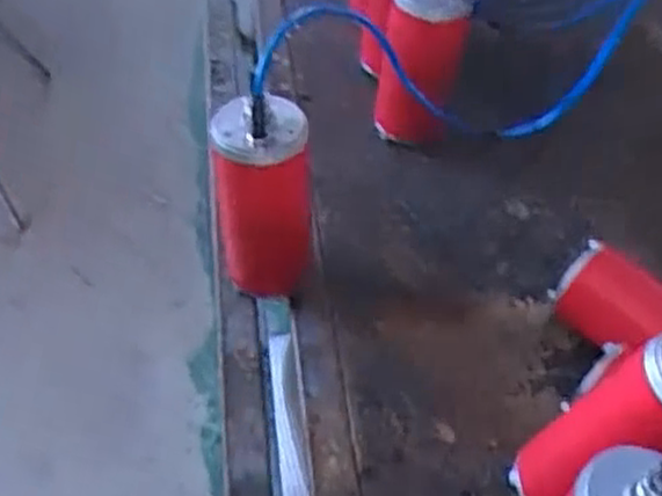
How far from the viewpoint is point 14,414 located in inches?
64.07

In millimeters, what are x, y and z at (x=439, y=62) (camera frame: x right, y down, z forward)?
(110, -188, 867)

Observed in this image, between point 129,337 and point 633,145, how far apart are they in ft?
3.685

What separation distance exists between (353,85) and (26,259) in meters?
1.046

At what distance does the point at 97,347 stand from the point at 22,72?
2.519ft

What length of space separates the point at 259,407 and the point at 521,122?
0.358 metres

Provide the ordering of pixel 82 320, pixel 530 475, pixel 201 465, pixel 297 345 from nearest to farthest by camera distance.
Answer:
1. pixel 530 475
2. pixel 297 345
3. pixel 201 465
4. pixel 82 320

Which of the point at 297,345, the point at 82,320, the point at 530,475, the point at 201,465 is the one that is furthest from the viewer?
the point at 82,320

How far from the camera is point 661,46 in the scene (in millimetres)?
715

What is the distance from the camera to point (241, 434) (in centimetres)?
68.4

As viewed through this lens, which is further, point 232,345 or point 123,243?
point 123,243

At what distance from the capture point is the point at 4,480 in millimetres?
1570

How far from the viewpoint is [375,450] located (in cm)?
66.8

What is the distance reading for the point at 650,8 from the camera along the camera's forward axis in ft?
2.241

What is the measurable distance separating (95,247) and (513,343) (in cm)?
121.1

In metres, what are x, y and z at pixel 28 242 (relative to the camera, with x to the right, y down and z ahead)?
(-0.608, -0.011, 1.775)

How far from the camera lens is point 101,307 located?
1702mm

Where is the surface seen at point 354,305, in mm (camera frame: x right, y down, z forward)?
(21, 51, 764)

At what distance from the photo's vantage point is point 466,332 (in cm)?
76.2

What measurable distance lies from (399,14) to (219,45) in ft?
0.915

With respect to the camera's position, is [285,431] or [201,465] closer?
[285,431]

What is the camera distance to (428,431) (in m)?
0.683

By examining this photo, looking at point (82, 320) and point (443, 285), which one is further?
point (82, 320)
